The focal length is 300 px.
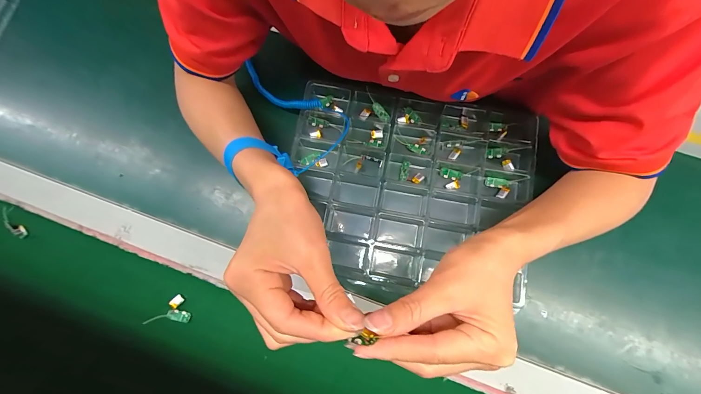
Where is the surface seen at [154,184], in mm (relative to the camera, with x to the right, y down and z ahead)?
(-258, -16, 400)

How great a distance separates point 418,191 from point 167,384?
654 millimetres

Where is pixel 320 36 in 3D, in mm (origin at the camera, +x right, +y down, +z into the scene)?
(-29, -156, 295)

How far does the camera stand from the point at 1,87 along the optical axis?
0.444 m

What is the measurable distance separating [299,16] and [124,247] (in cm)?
34.4

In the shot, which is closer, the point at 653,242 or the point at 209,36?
the point at 209,36

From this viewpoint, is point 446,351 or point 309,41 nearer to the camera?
point 446,351

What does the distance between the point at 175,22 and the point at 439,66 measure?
245 mm

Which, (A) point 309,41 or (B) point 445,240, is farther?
(B) point 445,240

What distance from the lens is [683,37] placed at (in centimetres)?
19.6

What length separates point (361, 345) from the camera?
18.2cm

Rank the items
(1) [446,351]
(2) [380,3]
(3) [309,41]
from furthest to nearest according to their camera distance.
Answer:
(3) [309,41] > (1) [446,351] > (2) [380,3]

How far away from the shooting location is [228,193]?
393 millimetres

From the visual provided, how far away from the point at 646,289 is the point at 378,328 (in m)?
0.358

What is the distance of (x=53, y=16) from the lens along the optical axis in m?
0.503

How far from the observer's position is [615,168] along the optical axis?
0.281 m

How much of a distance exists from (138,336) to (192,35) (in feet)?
2.022

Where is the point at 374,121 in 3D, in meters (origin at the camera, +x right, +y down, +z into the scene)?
(0.032, -0.100, 0.400)

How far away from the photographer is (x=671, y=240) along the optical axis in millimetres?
356

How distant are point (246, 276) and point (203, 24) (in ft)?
0.779

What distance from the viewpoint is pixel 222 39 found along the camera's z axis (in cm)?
29.4

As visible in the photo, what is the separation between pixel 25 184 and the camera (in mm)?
651

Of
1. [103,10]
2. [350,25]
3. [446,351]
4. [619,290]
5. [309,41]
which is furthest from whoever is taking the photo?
[103,10]
